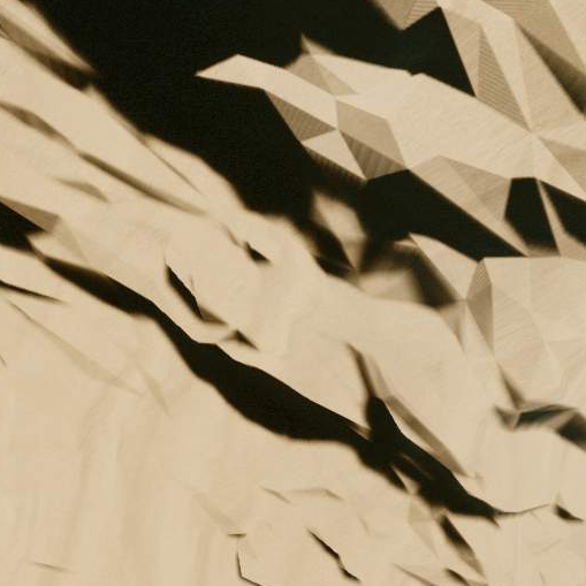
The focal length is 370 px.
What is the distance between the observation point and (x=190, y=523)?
26.9 ft

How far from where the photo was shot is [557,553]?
7493mm

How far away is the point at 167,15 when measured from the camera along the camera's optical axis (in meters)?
4.70

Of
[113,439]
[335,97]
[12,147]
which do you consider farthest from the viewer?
[113,439]

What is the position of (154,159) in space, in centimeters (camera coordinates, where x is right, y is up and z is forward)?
(-223, 217, 599)

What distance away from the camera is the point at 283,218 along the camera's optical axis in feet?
20.3

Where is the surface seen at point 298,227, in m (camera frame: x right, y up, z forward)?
(0.10, 1.11, 6.18)

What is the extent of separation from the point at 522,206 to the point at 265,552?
831cm

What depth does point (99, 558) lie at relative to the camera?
7.53m

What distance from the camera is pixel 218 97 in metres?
5.19

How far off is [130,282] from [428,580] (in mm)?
8742

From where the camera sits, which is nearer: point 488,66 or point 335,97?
point 488,66

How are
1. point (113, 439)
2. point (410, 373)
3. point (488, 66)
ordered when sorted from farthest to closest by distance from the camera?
point (113, 439), point (410, 373), point (488, 66)

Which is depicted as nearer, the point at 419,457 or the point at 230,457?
the point at 419,457

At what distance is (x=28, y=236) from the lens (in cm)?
687

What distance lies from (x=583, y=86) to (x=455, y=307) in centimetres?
301

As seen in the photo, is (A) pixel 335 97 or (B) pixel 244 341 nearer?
(A) pixel 335 97

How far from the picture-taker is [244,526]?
8074 millimetres

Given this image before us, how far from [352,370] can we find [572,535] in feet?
19.6

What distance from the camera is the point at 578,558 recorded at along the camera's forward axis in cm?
746

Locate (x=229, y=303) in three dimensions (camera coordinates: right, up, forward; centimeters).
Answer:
(-104, -17, 613)

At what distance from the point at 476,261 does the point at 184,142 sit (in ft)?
15.9

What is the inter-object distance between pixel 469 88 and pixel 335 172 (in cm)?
186
